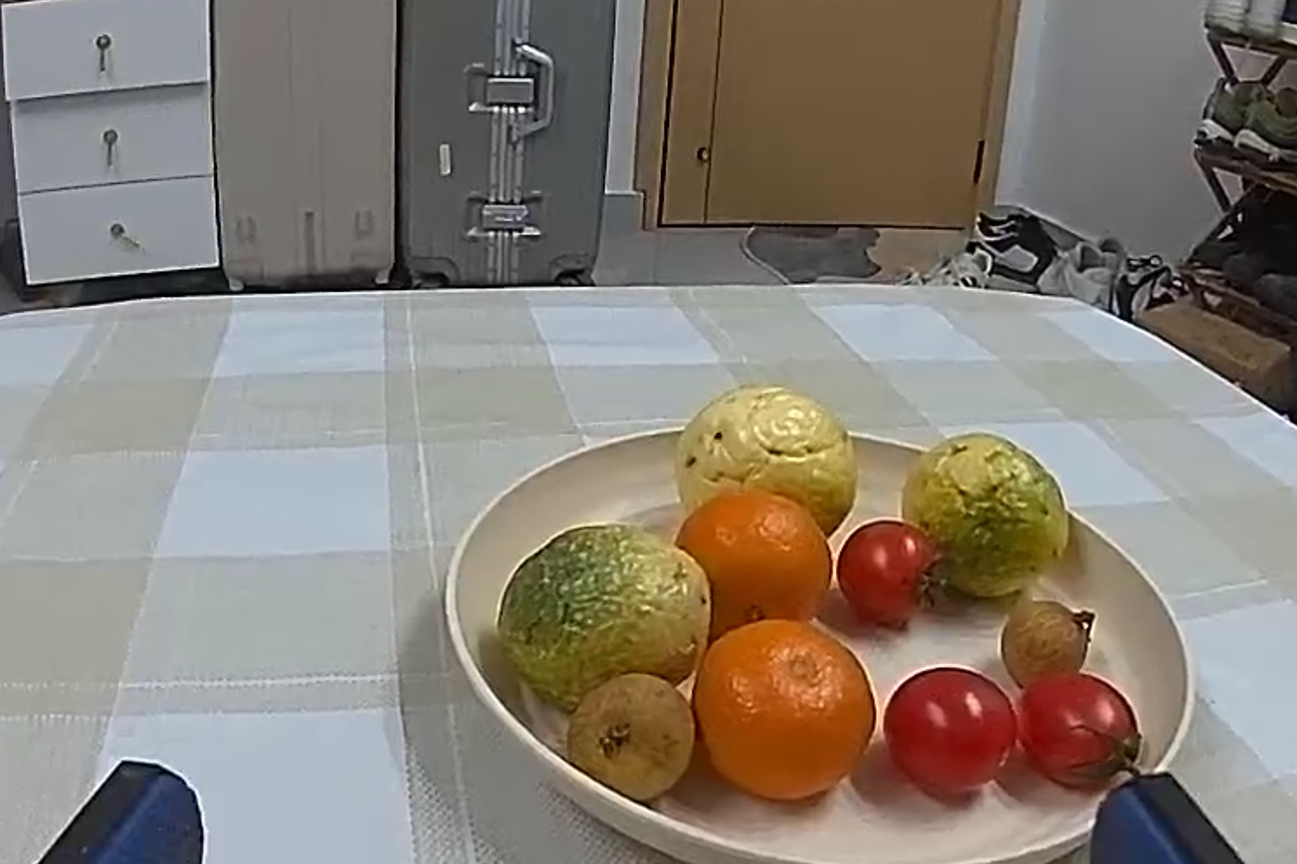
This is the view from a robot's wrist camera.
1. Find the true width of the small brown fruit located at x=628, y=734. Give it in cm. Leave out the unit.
2.6
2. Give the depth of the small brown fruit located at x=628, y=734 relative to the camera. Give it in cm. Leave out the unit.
21.7
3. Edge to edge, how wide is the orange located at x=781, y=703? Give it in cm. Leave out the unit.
3.9
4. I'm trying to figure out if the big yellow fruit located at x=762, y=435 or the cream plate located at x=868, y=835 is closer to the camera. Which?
cream plate
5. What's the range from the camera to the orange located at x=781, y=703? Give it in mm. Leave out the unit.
218
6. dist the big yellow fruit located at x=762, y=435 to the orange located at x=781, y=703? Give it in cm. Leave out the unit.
9.8
